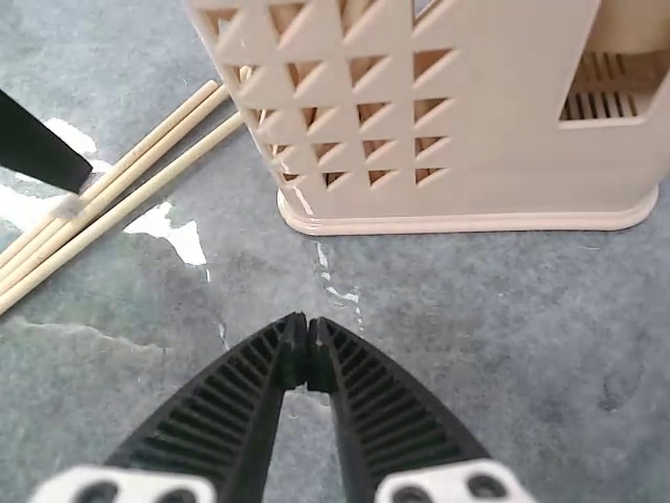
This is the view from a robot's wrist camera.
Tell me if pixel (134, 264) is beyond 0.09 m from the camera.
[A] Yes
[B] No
A
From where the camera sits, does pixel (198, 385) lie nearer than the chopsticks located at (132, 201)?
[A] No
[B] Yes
B
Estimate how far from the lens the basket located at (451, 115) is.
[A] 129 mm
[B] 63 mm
A
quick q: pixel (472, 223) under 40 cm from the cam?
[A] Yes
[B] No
A
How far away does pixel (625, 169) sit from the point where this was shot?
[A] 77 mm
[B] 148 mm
B
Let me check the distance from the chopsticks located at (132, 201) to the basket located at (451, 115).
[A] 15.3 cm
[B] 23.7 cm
A
